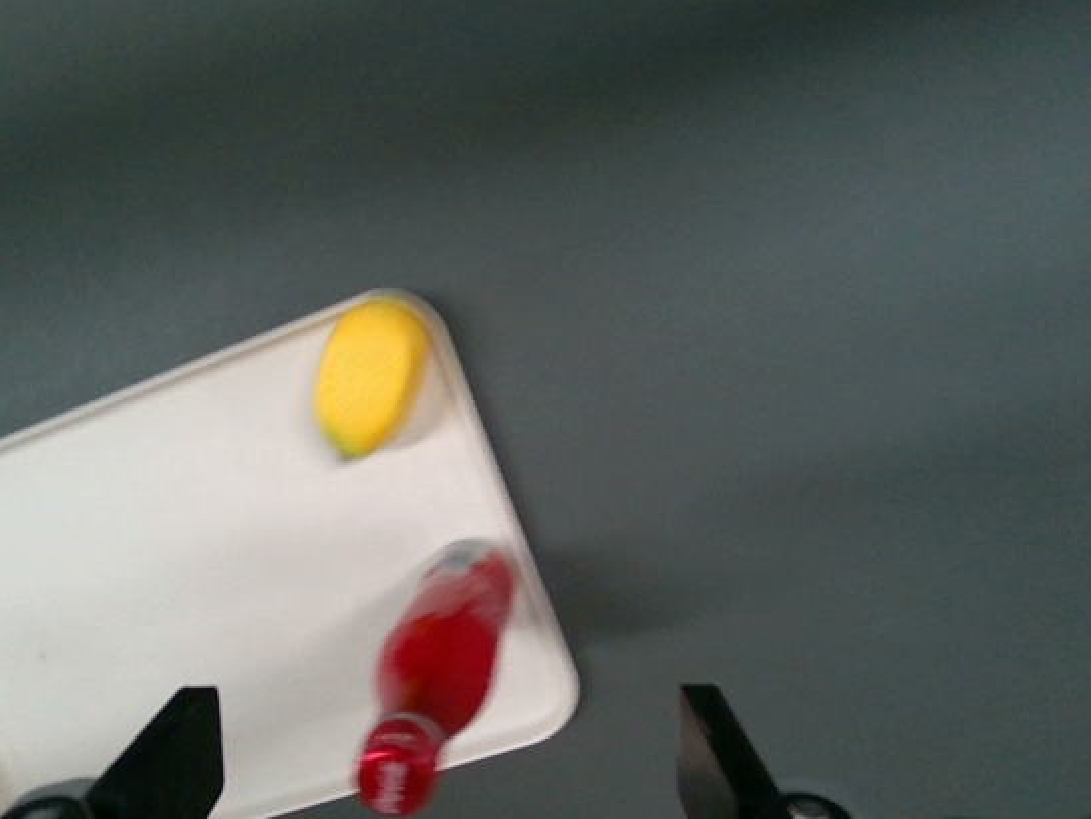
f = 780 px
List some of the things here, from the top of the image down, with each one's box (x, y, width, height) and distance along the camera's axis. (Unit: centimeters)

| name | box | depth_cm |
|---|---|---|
| yellow mango | [314, 296, 115, 161] | 37.6 |
| red bottle | [356, 541, 157, 274] | 31.3 |

